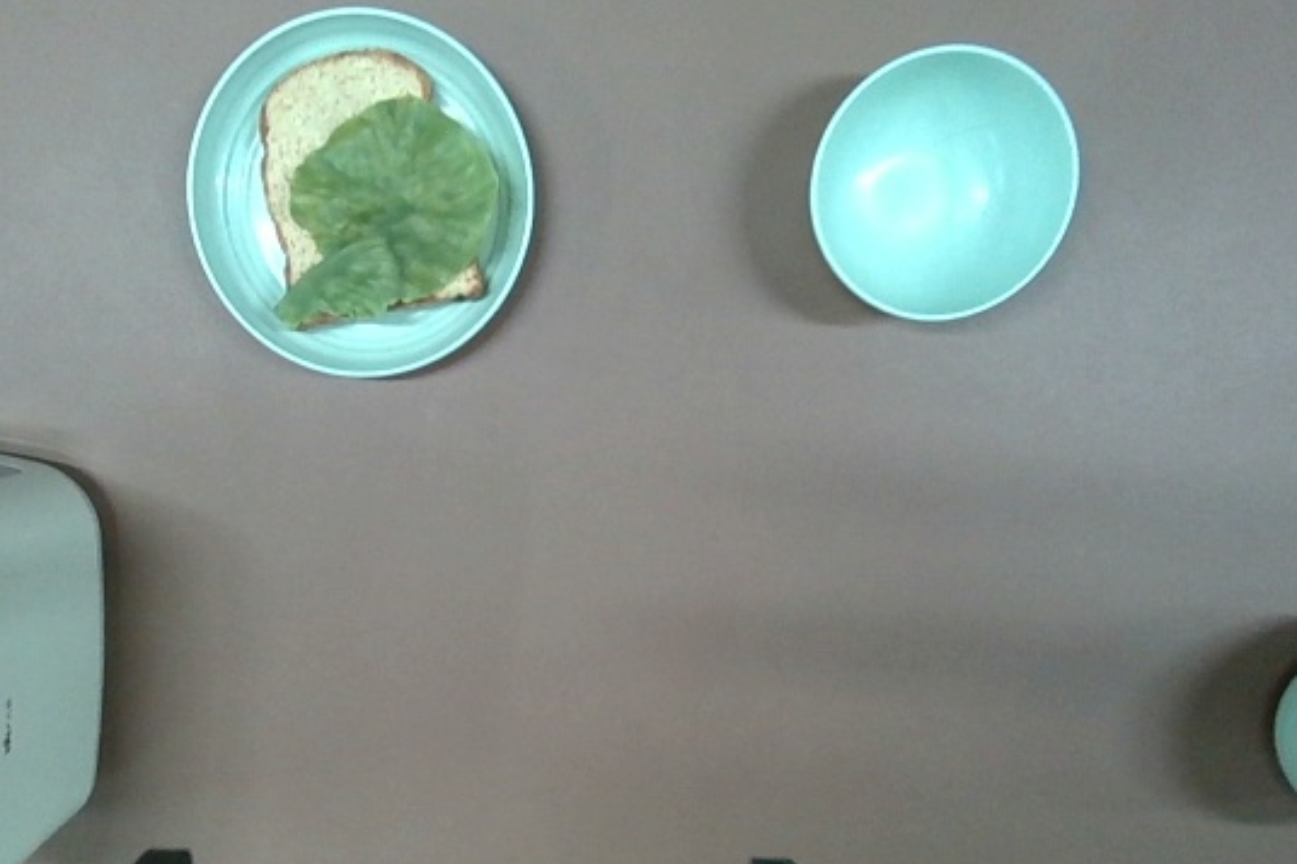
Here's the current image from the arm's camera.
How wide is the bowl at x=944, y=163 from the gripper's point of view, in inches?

5.2 inches

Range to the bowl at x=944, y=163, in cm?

51.6 centimetres

